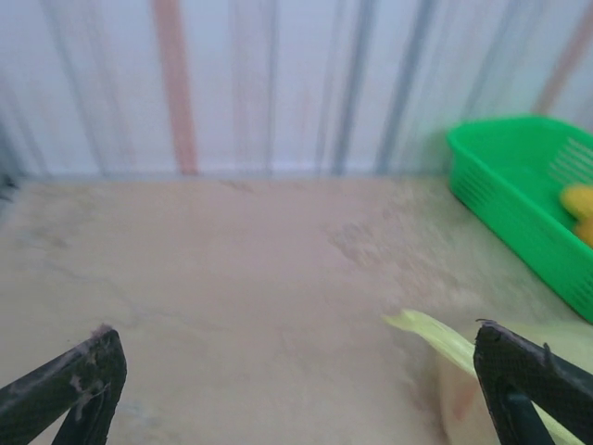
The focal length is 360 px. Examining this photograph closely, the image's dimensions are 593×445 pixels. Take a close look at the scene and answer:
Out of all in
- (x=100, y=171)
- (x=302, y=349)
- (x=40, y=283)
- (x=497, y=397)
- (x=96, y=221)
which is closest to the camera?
(x=497, y=397)

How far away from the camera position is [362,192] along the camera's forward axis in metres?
0.597

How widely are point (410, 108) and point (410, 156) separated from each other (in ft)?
0.312

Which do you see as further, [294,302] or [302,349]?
[294,302]

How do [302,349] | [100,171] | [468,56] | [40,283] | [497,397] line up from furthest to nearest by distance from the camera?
[100,171] > [468,56] > [40,283] > [302,349] > [497,397]

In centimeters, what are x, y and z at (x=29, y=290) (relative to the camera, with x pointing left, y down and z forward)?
(30.6, 8.2, 41.4)

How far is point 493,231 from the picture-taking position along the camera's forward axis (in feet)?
1.778

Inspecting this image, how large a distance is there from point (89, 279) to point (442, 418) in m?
0.415

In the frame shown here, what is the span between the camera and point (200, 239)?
1.620 feet

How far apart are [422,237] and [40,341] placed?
489 mm

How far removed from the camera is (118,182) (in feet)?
1.874

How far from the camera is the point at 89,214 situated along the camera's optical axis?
0.513 m

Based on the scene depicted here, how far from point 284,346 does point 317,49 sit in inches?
15.90

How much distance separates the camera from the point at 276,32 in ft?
1.626

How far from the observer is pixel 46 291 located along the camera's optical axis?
41.5 centimetres

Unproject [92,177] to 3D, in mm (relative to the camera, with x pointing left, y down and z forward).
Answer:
(330, -70, 590)

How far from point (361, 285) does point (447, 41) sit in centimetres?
38.4

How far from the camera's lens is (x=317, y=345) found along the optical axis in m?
0.392

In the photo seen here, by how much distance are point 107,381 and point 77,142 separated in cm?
58.1

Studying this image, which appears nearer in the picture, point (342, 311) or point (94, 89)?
point (342, 311)

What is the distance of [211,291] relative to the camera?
43.3 centimetres

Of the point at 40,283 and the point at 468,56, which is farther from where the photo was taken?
the point at 468,56

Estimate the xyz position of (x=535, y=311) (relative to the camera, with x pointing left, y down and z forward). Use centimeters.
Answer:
(-30.3, 11.4, 44.7)
